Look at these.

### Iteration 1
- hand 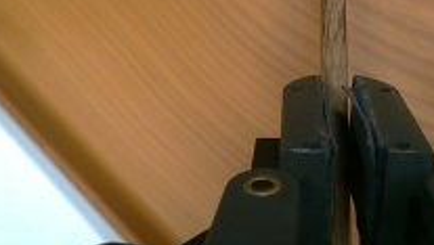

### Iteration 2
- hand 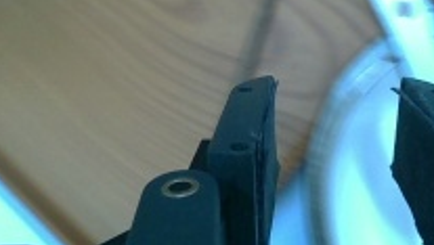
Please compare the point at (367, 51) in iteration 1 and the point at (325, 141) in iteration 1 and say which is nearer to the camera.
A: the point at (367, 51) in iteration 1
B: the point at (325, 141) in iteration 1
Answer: B
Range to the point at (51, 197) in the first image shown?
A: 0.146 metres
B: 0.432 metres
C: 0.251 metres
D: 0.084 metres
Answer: A

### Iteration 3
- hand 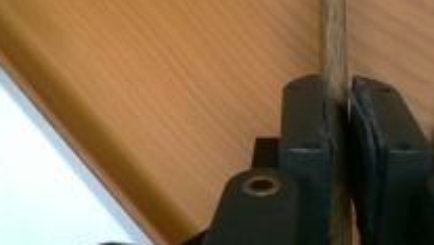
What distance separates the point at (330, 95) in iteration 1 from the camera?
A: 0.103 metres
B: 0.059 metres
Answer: A
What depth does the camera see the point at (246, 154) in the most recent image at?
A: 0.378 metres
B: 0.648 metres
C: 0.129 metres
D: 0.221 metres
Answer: C
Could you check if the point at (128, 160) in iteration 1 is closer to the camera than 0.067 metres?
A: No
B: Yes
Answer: A
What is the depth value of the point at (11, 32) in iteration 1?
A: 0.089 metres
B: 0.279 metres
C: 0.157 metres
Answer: C
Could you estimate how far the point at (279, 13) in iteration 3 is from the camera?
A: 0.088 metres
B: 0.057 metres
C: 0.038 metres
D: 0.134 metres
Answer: D
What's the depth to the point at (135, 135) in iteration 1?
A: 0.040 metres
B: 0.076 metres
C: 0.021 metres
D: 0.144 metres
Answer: D
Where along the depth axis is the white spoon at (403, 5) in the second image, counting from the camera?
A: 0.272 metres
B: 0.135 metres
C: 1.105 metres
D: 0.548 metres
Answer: B
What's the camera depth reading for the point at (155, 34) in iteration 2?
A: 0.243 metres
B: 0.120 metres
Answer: A
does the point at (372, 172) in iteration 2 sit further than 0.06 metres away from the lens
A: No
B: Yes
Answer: B
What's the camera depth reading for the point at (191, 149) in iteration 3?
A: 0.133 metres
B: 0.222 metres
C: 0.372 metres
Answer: A
